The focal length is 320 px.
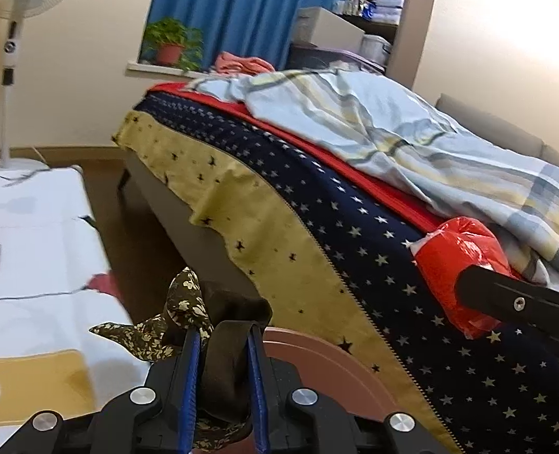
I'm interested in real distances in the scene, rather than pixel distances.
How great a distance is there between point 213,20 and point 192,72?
31.40 inches

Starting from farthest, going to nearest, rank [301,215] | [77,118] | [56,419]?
[77,118] > [301,215] > [56,419]

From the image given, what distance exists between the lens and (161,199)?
2.517ft

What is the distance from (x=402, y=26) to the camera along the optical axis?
82.71 inches

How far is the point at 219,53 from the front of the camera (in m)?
2.03

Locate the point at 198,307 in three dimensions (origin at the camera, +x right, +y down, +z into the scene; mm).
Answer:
(-30, 30, 113)

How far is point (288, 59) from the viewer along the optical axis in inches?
93.89

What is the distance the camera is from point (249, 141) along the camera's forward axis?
49.6 centimetres

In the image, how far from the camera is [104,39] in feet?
3.61

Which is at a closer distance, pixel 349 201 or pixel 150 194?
pixel 349 201

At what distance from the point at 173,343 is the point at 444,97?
2.59 m

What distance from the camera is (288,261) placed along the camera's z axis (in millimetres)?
406

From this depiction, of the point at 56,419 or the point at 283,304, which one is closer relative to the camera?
the point at 56,419

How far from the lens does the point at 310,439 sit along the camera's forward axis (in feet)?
0.20

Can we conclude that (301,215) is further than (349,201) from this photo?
Yes

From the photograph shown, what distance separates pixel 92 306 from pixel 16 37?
1.19 m

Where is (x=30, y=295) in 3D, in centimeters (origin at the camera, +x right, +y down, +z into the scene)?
(-21.3, 5.6, 21.2)

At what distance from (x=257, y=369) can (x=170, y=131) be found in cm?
73.8

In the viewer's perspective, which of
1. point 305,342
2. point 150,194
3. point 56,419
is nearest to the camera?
point 56,419

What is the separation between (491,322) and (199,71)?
1886mm

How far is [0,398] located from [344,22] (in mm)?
2767

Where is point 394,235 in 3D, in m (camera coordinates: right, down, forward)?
(0.114, 0.007, 0.303)

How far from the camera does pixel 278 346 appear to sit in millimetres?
339
